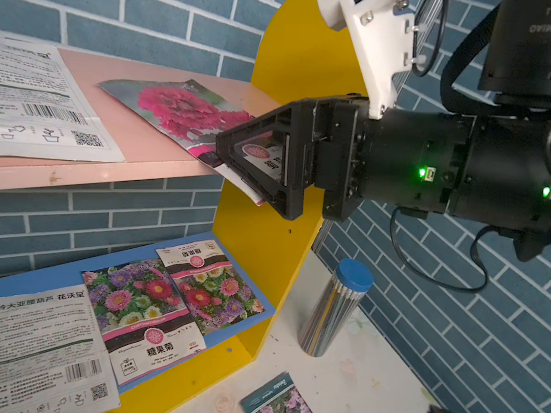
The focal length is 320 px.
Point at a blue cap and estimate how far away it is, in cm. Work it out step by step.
Position in the image: (354, 275)
Endpoints: (337, 266), (372, 284)
Size in pixels = sqrt((372 - 337)^2 + (284 - 266)^2) = 39 px
True size ≈ 6.8 cm
Distance from the camera = focal length * true size / size in pixels = 320 * 6.8 / 39 = 55.8 cm
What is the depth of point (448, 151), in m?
0.16
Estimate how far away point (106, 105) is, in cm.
23.9
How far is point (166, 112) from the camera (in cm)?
26.5
